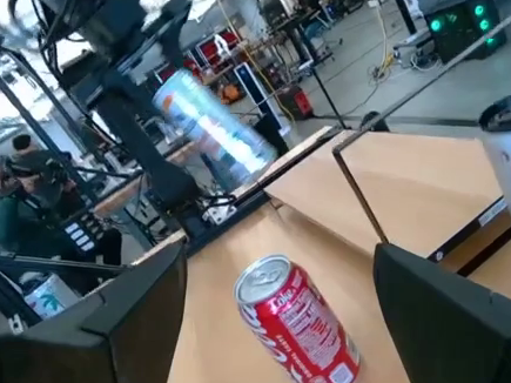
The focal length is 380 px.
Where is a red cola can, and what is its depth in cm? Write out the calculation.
Position in the image: (289, 317)
Endpoints: (269, 350), (327, 305)
Size in pixels = sqrt((327 - 269)^2 + (350 - 305)^2) = 73 px
True size ≈ 5.8 cm
Depth = focal length * true size / size in pixels = 380 * 5.8 / 73 = 30.2 cm
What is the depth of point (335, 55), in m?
4.71
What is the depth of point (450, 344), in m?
0.07
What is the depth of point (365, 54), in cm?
453.5
